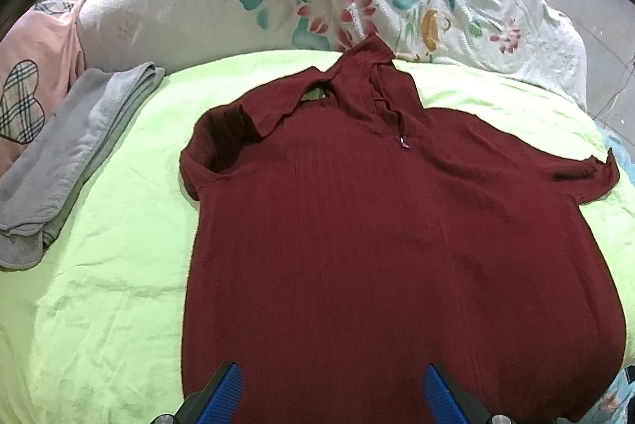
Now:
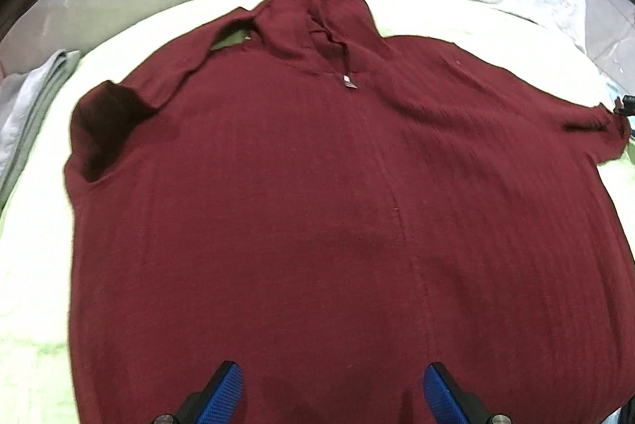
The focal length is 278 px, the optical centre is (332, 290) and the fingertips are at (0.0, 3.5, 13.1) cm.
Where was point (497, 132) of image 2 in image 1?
[503, 182]
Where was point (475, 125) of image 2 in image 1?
[487, 177]
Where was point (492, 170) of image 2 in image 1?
[500, 207]
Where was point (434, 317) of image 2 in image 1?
[462, 304]
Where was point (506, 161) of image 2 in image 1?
[510, 201]
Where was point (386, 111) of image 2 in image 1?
[428, 165]
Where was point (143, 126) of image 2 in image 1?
[252, 147]
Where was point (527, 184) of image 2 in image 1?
[525, 217]
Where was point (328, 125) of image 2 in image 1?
[393, 171]
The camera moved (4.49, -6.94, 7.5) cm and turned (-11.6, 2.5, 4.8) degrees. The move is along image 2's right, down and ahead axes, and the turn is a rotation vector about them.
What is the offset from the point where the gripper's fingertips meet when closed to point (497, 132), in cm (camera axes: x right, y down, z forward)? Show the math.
Match in image 1: (503, 182)
Lens distortion: too large to triangulate
Depth: about 17.9 cm
Right of the camera: about 14.2 cm
Down from the camera: about -13.5 cm
From the fingertips = (right, down, depth) - fingertips = (14.2, -13.5, 17.9) - (0.0, 3.5, 13.1) = (14.2, -17.0, 4.8) cm
Would the fingertips close on that exact spot? no
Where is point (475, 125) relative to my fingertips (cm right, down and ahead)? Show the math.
Match in image 1: (487, 177)
Lens distortion: too large to triangulate
Depth: about 18.3 cm
Right of the camera: about 12.1 cm
Down from the camera: about -14.0 cm
From the fingertips = (right, down, depth) - fingertips = (12.1, -14.0, 18.3) - (0.0, 3.5, 13.1) = (12.1, -17.5, 5.2) cm
Would the fingertips close on that exact spot? no
